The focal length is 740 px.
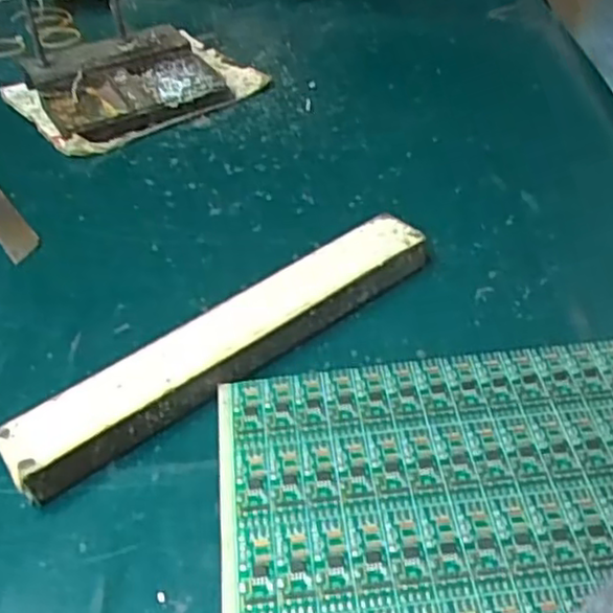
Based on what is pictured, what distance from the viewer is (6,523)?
26.0 centimetres

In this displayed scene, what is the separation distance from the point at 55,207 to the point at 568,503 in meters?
0.301

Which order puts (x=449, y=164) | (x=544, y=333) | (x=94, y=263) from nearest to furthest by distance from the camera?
(x=544, y=333) → (x=94, y=263) → (x=449, y=164)

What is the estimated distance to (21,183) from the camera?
1.386ft

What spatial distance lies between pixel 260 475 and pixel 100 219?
0.195 m

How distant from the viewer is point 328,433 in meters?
0.277

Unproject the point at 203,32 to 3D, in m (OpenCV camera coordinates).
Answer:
(-0.081, -0.216, 0.582)

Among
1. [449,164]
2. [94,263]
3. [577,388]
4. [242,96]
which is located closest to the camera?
[577,388]

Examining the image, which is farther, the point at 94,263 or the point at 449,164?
the point at 449,164

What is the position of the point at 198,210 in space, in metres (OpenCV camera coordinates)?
(-0.059, -0.052, 0.402)

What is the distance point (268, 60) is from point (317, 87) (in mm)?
56

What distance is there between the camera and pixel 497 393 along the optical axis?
11.25 inches

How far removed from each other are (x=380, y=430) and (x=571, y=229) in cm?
16.3

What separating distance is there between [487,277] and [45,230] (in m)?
0.228

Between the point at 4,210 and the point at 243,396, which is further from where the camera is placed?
the point at 4,210

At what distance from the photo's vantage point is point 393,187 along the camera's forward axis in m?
0.409

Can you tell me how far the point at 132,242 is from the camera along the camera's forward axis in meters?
0.383

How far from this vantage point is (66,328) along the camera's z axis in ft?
1.094

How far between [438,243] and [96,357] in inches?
6.77

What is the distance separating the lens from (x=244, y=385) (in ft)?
0.966

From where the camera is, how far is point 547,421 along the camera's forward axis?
276 mm

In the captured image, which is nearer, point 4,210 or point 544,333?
point 544,333

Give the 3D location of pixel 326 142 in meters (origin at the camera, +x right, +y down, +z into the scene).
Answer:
(0.012, -0.099, 0.446)
